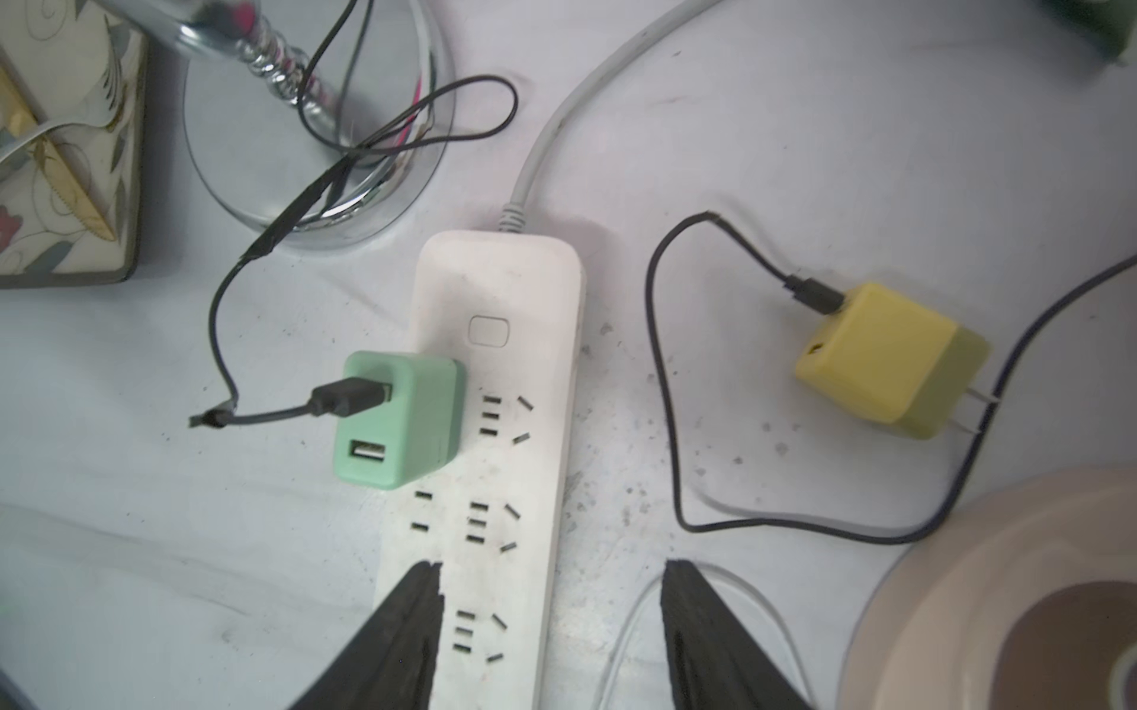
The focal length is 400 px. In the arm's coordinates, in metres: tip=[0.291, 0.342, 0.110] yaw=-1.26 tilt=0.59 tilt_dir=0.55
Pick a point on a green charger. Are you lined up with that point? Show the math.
Green charger: at (395, 425)
Going straight down, the gripper lands at: (591, 493)
Error right in the picture ~ -0.057 m
Error up in the picture ~ 0.033 m
Picture right, in the arm's axes = (cos(yaw), sin(yaw)) = (cos(-1.26), sin(-1.26)) = (0.306, -0.952)
Picture up, in the arm's axes = (-sin(yaw), cos(yaw)) = (0.952, 0.306)
Move = error right * picture right + error up * picture up = -0.057 * (0.306, -0.952) + 0.033 * (0.952, 0.306) = (0.014, 0.064) m
Goal = tip + move = (0.291, 0.342) + (0.014, 0.064) = (0.305, 0.406) m
Length of the move = sqrt(0.014**2 + 0.064**2) = 0.066 m
Lined up (within 0.02 m)? 0.066 >= 0.02, so no
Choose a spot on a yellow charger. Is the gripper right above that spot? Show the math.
Yellow charger: at (885, 361)
Going straight down, the gripper lands at: (591, 493)
Error right in the picture ~ 0.109 m
Error up in the picture ~ 0.055 m
Picture right, in the arm's axes = (cos(yaw), sin(yaw)) = (cos(-1.26), sin(-1.26)) = (0.306, -0.952)
Picture up, in the arm's axes = (-sin(yaw), cos(yaw)) = (0.952, 0.306)
Move = error right * picture right + error up * picture up = 0.109 * (0.306, -0.952) + 0.055 * (0.952, 0.306) = (0.086, -0.087) m
Goal = tip + move = (0.291, 0.342) + (0.086, -0.087) = (0.377, 0.255) m
Length of the move = sqrt(0.086**2 + (-0.087)**2) = 0.122 m
Lined up (within 0.02 m)? 0.122 >= 0.02, so no
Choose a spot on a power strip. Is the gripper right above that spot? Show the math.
Power strip: at (491, 429)
Going straight down, the gripper lands at: (591, 493)
Error right in the picture ~ -0.040 m
Error up in the picture ~ 0.030 m
Picture right, in the arm's axes = (cos(yaw), sin(yaw)) = (cos(-1.26), sin(-1.26)) = (0.306, -0.952)
Picture up, in the arm's axes = (-sin(yaw), cos(yaw)) = (0.952, 0.306)
Move = error right * picture right + error up * picture up = -0.040 * (0.306, -0.952) + 0.030 * (0.952, 0.306) = (0.016, 0.047) m
Goal = tip + move = (0.291, 0.342) + (0.016, 0.047) = (0.307, 0.389) m
Length of the move = sqrt(0.016**2 + 0.047**2) = 0.050 m
Lined up (within 0.02 m)? 0.050 >= 0.02, so no
